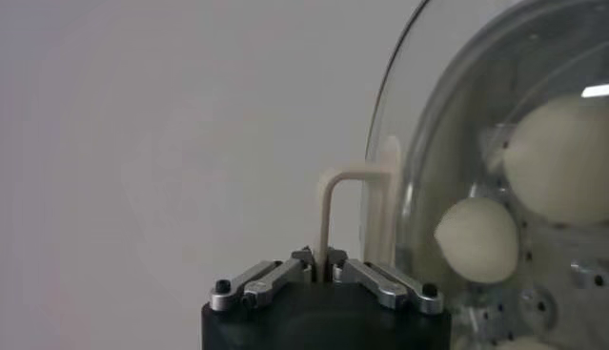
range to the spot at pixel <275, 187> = 0.492m
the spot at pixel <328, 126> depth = 0.481m
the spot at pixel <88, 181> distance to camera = 0.480m
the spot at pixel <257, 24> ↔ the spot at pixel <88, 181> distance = 0.352m
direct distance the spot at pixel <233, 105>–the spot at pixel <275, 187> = 0.139m
